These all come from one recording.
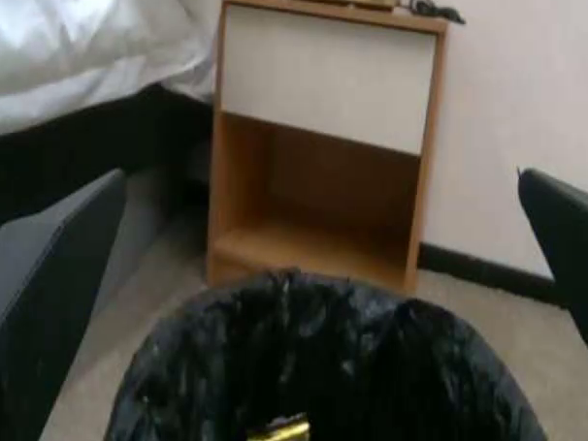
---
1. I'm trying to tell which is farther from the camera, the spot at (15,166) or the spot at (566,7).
spot at (566,7)
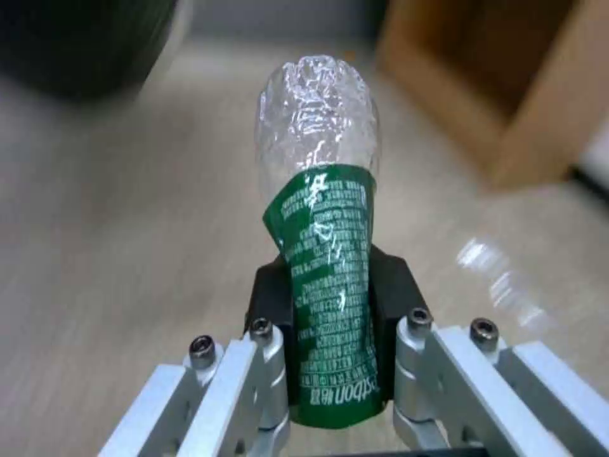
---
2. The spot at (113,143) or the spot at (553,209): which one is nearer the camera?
spot at (113,143)
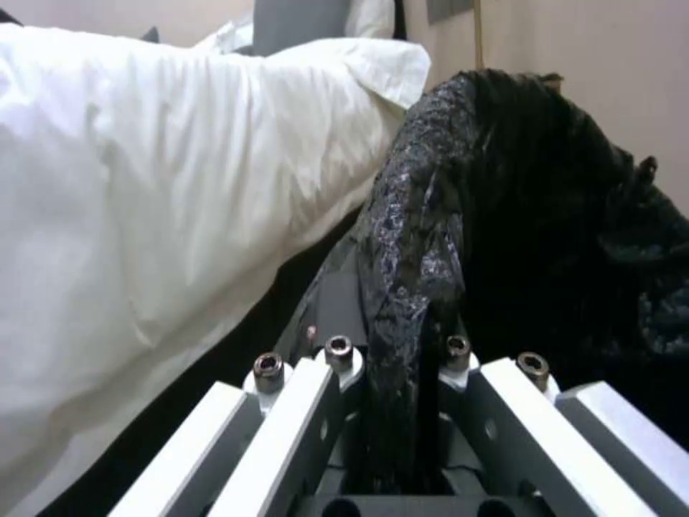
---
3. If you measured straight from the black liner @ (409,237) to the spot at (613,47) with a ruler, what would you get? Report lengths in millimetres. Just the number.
1383
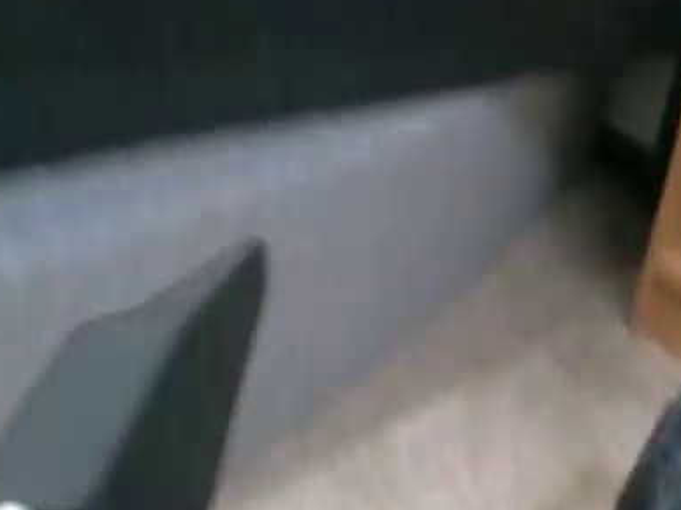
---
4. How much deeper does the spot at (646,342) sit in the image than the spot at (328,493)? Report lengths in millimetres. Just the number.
229
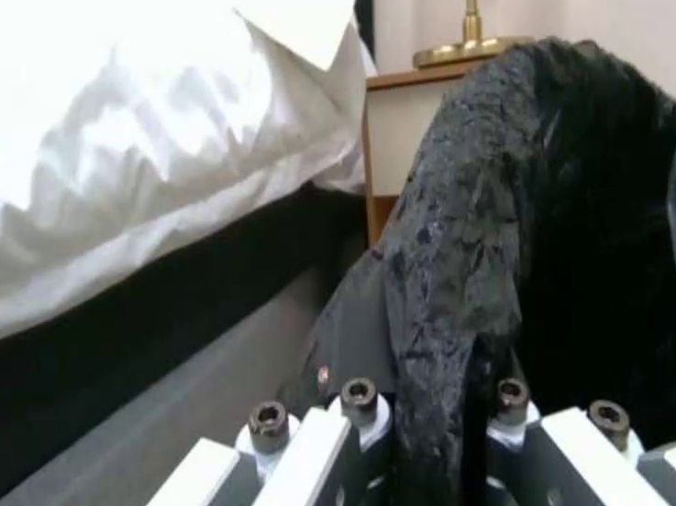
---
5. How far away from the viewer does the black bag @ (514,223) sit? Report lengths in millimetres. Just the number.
131
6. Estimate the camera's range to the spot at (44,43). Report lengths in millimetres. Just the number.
385
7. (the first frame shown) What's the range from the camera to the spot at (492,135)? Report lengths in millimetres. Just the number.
1047
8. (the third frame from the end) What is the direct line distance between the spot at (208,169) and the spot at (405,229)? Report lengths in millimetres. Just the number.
348
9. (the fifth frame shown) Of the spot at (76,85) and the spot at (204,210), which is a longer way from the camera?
spot at (204,210)
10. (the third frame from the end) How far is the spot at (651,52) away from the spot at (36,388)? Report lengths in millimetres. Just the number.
1509
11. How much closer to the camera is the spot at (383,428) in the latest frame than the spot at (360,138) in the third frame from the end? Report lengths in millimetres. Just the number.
669
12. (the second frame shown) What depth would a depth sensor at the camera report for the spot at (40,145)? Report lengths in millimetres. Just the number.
372
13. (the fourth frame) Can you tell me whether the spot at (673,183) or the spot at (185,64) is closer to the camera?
spot at (185,64)
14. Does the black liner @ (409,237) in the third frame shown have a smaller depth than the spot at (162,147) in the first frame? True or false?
true
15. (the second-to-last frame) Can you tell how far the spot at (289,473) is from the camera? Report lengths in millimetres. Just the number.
621
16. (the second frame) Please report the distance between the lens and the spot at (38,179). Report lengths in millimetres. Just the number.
341
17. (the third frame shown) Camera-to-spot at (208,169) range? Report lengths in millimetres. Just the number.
400
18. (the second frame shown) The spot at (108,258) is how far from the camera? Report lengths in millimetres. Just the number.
306
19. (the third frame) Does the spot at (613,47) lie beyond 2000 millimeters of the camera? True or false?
false
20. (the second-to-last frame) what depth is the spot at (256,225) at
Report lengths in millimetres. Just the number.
535
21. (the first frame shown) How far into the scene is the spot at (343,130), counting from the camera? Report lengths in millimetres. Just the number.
813
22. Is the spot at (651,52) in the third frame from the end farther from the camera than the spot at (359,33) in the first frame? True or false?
true
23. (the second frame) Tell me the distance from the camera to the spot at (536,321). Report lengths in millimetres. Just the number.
411
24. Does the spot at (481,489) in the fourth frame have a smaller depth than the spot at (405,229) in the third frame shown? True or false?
false
